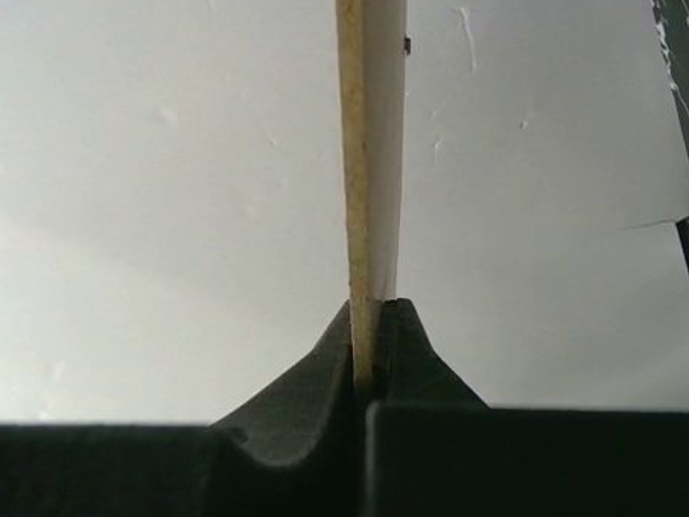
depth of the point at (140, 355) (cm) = 71.3
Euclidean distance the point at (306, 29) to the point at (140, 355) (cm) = 37.9
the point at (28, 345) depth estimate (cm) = 70.4
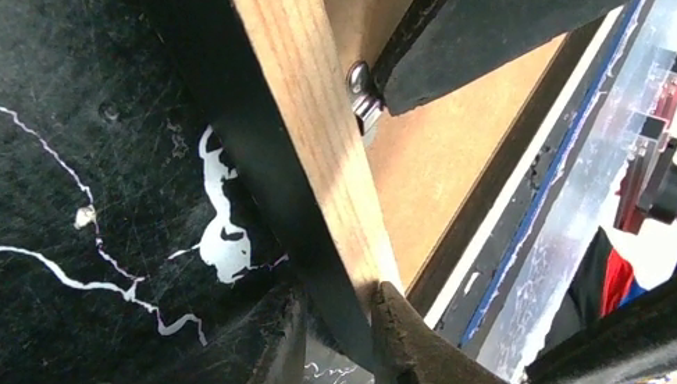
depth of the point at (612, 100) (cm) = 48.2
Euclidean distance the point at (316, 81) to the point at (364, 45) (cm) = 3.2
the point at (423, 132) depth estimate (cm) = 16.5
